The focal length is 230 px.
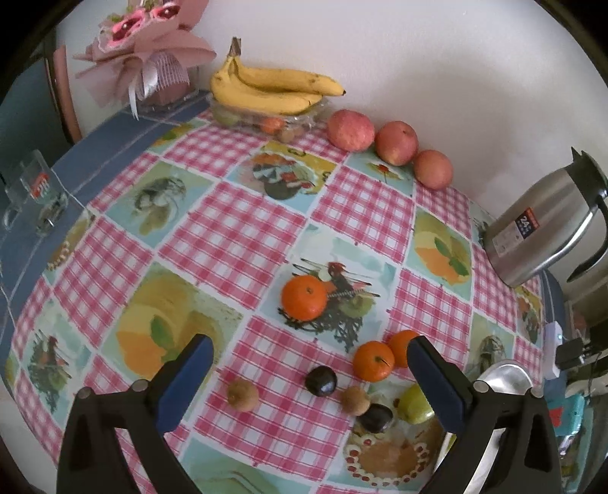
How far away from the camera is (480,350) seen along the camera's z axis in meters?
0.231

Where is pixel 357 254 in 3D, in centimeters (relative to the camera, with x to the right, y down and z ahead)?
(5.6, -1.5, 25.8)

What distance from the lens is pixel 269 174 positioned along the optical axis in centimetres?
28.5

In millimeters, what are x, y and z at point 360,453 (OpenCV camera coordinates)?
(49, 172, 162)

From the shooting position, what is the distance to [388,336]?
221 millimetres

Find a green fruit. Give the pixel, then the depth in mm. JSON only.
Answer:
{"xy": [415, 406], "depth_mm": 163}

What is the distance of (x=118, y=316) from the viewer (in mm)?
172

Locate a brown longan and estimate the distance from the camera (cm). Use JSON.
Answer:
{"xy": [243, 395], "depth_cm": 15.4}

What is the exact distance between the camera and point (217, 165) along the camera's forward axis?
278 millimetres

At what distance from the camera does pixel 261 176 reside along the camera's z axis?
0.281 m

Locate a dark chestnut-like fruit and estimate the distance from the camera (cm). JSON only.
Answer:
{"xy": [321, 381], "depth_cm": 17.2}

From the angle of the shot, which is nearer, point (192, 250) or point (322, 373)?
point (322, 373)

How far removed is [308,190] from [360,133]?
0.137m

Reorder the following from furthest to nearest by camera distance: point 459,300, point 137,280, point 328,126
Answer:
point 328,126, point 459,300, point 137,280

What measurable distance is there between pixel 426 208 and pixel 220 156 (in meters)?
0.317

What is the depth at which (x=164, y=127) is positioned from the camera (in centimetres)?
31.0

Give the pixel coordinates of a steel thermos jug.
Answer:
(547,225)

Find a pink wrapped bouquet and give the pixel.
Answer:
[144,56]

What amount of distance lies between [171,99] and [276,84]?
0.250 metres

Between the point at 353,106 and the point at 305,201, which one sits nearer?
the point at 305,201

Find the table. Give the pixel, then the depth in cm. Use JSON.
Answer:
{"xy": [236, 232], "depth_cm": 24.1}

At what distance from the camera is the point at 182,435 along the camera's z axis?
14.1 centimetres

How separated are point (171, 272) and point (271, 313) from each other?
0.110 metres
